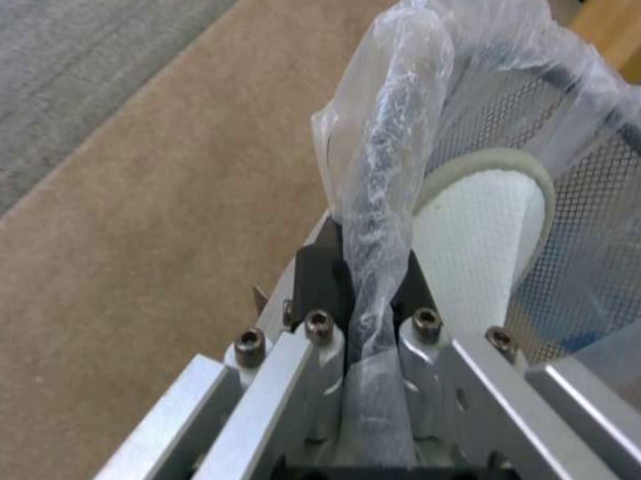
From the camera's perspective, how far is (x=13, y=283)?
14.86 inches

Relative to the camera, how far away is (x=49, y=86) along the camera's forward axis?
18.97 inches

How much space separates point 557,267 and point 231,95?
0.468 metres

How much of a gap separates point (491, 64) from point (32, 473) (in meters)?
0.448

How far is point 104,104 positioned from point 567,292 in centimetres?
56.3

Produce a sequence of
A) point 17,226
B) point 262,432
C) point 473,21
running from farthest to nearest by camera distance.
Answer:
point 17,226 > point 473,21 > point 262,432

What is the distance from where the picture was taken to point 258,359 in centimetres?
9.0

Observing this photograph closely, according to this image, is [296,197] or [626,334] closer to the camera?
[626,334]

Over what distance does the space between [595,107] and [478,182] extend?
0.196 feet

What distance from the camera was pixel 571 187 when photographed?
0.619 feet

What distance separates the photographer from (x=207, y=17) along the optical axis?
591 millimetres

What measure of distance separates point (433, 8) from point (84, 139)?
48.8 cm

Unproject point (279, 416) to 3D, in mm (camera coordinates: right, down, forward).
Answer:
(-8, 26, 67)

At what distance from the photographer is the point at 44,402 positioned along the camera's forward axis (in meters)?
0.342

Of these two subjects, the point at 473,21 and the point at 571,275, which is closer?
the point at 473,21

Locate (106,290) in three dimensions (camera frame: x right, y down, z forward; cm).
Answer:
(-24.7, 4.4, 39.4)

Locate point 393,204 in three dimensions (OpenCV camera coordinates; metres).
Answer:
(0.024, -0.009, 0.115)

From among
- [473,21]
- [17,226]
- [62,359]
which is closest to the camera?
[473,21]

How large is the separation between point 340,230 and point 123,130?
0.457 meters

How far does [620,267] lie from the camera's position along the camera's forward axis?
187 millimetres

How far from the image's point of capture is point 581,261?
0.652ft

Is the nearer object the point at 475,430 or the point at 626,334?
the point at 475,430

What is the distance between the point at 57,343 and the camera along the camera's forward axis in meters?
0.364
